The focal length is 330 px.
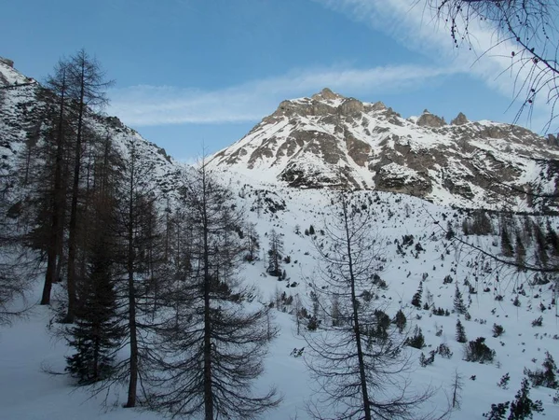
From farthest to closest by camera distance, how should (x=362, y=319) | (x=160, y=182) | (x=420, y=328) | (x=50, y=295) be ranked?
(x=160, y=182) > (x=420, y=328) > (x=50, y=295) > (x=362, y=319)

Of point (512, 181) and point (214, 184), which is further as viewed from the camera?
point (214, 184)

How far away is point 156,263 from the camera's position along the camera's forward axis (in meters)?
10.2

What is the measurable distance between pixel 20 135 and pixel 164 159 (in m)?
22.3

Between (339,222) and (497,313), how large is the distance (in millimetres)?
23735

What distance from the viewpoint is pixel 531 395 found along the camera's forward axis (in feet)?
45.3

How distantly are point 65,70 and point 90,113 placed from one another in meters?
1.82

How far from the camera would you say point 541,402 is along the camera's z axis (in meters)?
12.4

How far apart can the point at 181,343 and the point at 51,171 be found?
35.1 ft

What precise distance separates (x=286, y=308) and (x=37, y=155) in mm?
21520

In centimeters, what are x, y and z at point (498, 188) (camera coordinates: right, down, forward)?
(194, -19, 293)

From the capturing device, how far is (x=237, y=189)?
2434 inches

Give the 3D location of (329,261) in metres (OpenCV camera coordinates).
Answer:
(1.29, 1.34, 8.56)

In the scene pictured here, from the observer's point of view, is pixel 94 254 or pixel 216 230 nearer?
pixel 216 230

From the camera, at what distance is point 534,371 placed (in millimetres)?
17516

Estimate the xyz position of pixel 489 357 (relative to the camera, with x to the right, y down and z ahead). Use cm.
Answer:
(1172, 824, 1847)

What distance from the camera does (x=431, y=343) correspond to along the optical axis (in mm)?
21188

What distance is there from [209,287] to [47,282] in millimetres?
9777

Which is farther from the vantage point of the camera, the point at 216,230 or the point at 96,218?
the point at 96,218

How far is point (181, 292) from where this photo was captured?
888 centimetres

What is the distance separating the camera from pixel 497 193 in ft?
9.80

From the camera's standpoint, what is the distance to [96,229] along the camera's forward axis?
11023 mm

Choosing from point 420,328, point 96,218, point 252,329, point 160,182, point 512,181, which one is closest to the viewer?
point 512,181
